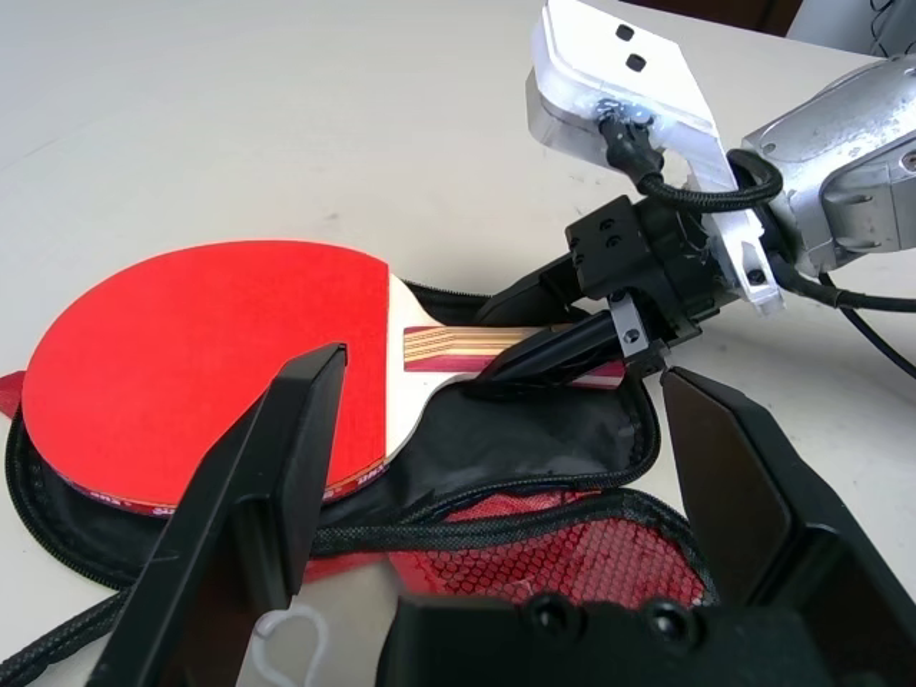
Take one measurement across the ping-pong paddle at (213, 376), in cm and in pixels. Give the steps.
True size ≈ 19.3 cm
Edge pixels: (23, 394), (503, 349)
Size in the image = √((503 − 23)² + (394 − 349)²) = 482 px
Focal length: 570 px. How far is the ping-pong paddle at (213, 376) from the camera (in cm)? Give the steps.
Distance from the camera = focal length × true size ÷ size in the image = 570 × 19.3 ÷ 482 = 22.8 cm
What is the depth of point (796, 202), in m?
0.207
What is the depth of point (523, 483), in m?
0.223
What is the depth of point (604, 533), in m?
0.214
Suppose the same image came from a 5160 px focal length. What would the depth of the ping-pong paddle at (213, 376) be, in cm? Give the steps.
Distance from the camera = focal length × true size ÷ size in the image = 5160 × 19.3 ÷ 482 = 206.6 cm
